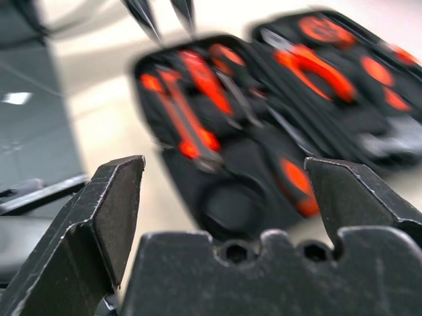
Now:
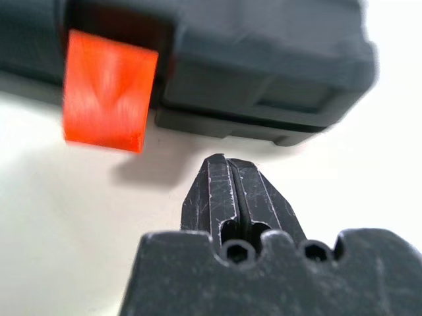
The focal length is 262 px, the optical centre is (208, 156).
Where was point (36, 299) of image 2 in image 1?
out of view
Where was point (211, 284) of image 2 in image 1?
on the gripper
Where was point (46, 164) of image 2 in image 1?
hidden
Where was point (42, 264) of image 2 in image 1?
out of view
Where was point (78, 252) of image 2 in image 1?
out of view
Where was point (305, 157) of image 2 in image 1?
out of view
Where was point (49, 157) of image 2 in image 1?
hidden
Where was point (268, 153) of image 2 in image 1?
hidden
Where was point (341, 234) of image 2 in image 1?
on the gripper
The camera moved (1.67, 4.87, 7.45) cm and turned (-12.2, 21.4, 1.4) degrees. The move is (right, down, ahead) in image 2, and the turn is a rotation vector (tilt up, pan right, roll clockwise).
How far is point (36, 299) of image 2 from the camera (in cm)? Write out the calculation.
Match in image 1: out of view, so can't triangulate
Estimated depth: about 10.2 cm
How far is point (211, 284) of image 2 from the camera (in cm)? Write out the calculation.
Match in image 1: it moves with the camera, so can't triangulate
Estimated depth: about 4.3 cm
